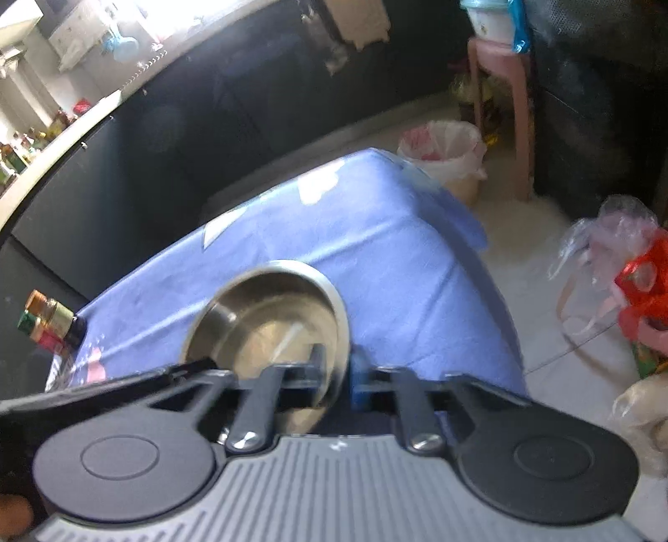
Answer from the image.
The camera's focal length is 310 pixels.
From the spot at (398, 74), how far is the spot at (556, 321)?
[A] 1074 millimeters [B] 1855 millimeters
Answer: [A]
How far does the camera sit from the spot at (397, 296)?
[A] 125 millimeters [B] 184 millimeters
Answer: [B]
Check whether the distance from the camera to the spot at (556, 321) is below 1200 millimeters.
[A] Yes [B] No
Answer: [A]
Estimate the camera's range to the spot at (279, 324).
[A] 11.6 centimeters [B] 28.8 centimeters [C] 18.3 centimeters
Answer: [C]
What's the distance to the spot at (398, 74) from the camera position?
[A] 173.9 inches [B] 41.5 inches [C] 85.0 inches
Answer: [B]
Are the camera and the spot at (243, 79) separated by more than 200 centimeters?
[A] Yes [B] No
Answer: [B]
